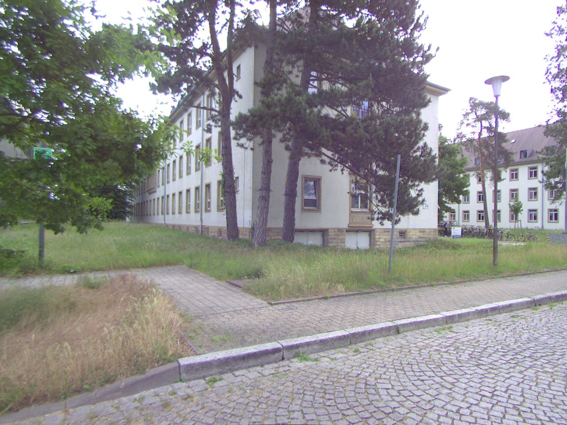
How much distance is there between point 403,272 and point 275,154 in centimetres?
1402

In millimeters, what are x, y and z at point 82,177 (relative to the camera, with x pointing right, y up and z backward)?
(-2623, 431, -4611)

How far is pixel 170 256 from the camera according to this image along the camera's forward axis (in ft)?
36.2

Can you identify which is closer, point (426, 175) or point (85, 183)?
point (85, 183)

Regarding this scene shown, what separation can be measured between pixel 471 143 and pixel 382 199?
5075 centimetres

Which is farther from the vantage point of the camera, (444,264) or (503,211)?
(503,211)

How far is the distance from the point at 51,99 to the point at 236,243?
1098cm

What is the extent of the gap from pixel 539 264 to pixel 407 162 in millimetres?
5767

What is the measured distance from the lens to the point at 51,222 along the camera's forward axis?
19.2ft

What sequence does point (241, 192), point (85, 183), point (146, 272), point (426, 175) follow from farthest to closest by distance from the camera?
point (241, 192) > point (426, 175) > point (146, 272) > point (85, 183)

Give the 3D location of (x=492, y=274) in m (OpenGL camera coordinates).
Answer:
(5.54, -1.58, -9.16)

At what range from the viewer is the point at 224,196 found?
53.6 ft

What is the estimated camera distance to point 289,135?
1089 cm

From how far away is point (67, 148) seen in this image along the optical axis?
15.1 feet

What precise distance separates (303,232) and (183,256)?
12210mm

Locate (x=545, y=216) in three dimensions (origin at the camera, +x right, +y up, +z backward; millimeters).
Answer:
(42793, -685, -56224)

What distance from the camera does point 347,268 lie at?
7.73 meters

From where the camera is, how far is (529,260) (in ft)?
37.5

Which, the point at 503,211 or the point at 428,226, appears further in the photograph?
the point at 503,211

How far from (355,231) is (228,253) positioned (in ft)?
46.9

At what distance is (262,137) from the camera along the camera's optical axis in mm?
14823

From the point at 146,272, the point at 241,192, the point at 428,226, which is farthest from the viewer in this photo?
the point at 428,226

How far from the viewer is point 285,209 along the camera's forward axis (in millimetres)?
17051
